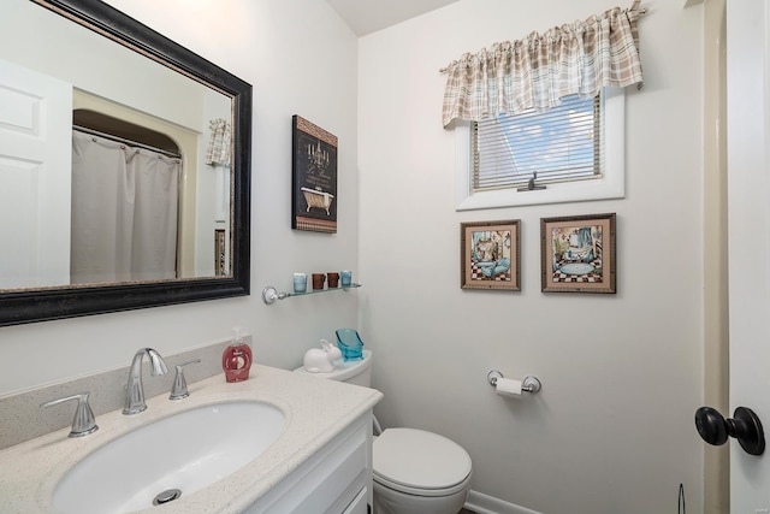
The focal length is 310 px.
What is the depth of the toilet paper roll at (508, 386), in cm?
143.3
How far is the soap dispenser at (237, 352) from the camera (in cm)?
103.6
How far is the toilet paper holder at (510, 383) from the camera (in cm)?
145.4
